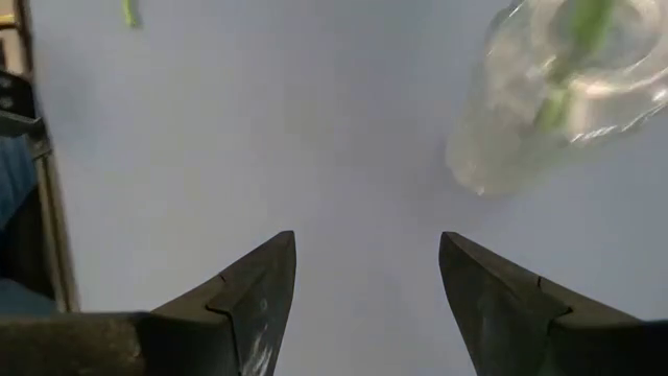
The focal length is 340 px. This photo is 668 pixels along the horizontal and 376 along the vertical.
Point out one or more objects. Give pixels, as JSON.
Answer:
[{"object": "clear glass vase", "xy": [552, 99]}]

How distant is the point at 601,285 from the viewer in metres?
0.190

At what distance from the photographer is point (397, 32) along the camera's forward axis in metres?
0.237

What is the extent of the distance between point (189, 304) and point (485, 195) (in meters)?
0.192

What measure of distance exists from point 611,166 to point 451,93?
102 mm

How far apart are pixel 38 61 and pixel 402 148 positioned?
0.341 meters

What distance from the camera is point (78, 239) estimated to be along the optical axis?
27.0 centimetres

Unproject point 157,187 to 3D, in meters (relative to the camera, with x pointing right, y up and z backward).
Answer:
(-0.141, 0.001, -0.263)

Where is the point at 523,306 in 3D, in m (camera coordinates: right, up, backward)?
(0.036, -0.023, -0.065)

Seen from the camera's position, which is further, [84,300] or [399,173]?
[84,300]

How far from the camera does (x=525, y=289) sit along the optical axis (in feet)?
0.221

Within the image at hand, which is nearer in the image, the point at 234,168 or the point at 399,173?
the point at 399,173

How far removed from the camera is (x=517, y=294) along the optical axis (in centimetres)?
6.7

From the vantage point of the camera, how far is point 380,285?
0.713ft

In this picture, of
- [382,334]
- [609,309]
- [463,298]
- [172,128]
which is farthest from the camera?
[172,128]

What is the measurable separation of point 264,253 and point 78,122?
0.973 ft

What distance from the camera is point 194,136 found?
0.861 feet

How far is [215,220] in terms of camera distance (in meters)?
0.249
